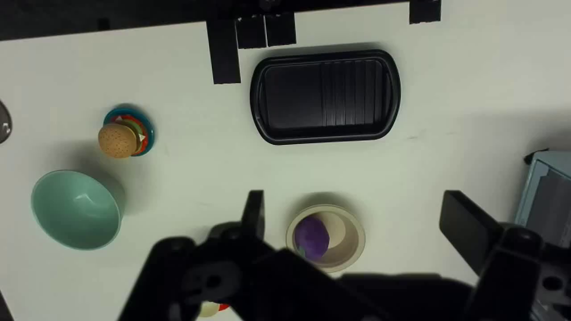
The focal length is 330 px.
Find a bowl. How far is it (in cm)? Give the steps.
Location: (76, 210)
Opposite edges: (59, 242), (92, 177)
Apparent size = sqrt((92 - 59)**2 + (242 - 177)**2) = 73 px
True size ~ 14.4 cm
Distance from the camera = focal length * true size / apparent size = 330 * 14.4 / 73 = 65.1 cm
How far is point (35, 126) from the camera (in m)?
0.64
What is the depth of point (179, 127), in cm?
63.0
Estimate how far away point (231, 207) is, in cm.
68.3
